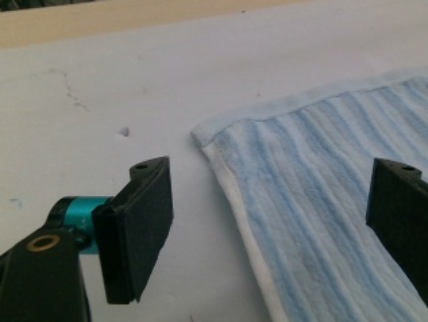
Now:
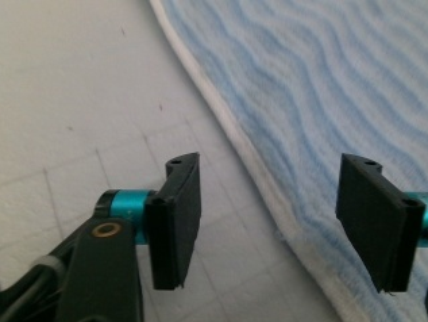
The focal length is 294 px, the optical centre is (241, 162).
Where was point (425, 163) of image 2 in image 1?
out of view
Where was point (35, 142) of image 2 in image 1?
out of view
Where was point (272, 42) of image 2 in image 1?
[384, 310]
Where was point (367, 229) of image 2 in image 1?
on the gripper
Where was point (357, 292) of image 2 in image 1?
out of view
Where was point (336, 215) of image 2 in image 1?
on the gripper
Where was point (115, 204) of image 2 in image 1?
on the gripper
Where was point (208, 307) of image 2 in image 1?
out of view
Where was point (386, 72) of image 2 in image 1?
out of view
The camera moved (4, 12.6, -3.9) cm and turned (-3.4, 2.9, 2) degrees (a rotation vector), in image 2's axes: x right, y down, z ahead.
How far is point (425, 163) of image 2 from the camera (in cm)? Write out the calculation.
In image 1: out of view, so can't triangulate
Depth ≈ 14.3 cm
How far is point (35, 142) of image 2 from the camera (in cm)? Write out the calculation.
In image 1: out of view, so can't triangulate
Depth ≈ 12.0 cm
